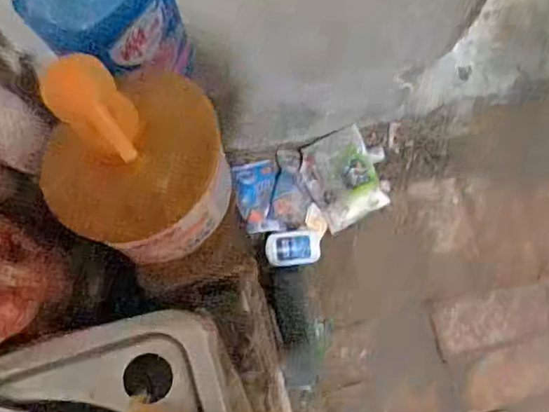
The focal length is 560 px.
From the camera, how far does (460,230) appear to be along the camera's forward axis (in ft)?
3.590

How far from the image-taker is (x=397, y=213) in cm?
109.3

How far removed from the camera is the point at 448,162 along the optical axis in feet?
3.661

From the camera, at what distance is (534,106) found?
1.137m

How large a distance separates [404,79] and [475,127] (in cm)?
31.5

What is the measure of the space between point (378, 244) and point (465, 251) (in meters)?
0.175

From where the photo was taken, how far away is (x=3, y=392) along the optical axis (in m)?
0.354

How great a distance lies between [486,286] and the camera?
1.067m

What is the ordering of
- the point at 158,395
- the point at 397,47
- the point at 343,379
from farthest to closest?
the point at 343,379, the point at 397,47, the point at 158,395

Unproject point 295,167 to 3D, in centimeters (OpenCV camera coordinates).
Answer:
(4.1, -7.5, 107.0)

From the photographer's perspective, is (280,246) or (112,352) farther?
(280,246)

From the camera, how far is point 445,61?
1140mm

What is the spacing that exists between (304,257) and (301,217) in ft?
0.253

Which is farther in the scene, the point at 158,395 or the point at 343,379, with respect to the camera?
the point at 343,379

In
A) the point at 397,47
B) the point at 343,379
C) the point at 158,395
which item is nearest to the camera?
the point at 158,395

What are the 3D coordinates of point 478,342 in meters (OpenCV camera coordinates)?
(0.392, 0.262, 1.045)

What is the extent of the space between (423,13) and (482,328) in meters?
0.632

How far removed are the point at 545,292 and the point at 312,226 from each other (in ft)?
1.566

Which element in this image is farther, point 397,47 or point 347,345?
point 347,345

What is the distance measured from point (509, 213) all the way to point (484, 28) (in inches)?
15.28

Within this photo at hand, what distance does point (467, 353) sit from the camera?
104.2 cm

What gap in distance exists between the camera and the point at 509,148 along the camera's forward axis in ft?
3.761

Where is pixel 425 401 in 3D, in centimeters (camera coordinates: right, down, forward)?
(28.3, 36.7, 102.6)
